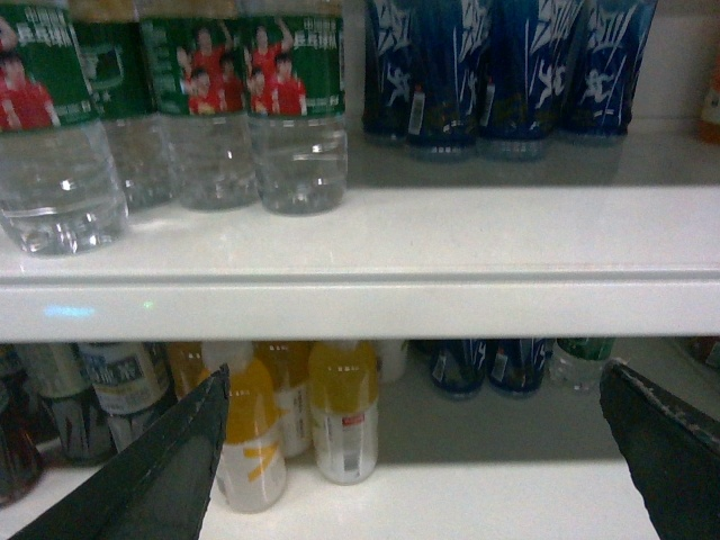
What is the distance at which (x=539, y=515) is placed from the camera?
0.438m

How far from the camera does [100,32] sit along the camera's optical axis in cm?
25.6

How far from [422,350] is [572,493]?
0.253 meters

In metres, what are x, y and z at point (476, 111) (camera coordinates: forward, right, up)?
(0.422, 0.103, 0.159)

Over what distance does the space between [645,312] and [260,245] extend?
0.215 metres

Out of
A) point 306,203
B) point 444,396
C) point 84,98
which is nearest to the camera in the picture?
point 84,98

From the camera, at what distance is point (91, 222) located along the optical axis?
0.251m

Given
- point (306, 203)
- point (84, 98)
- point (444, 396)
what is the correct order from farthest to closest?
point (444, 396) → point (306, 203) → point (84, 98)

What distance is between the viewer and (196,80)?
0.864 feet

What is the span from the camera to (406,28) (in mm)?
417

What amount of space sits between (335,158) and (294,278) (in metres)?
0.098

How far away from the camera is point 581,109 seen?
0.464 metres

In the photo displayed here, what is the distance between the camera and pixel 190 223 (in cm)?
29.2

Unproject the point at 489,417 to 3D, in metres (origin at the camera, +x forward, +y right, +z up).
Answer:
(0.548, 0.150, -0.168)

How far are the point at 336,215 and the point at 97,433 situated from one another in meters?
0.360

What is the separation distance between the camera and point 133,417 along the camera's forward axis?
41.2 centimetres

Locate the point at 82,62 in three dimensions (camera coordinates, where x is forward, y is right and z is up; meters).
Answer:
(0.256, -0.163, 0.125)

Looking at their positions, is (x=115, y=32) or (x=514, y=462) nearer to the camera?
(x=115, y=32)

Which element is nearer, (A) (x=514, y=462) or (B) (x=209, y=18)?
(B) (x=209, y=18)

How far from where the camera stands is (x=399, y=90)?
443mm

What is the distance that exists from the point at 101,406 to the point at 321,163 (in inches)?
13.81

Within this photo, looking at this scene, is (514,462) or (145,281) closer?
(145,281)

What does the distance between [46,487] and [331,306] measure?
416mm
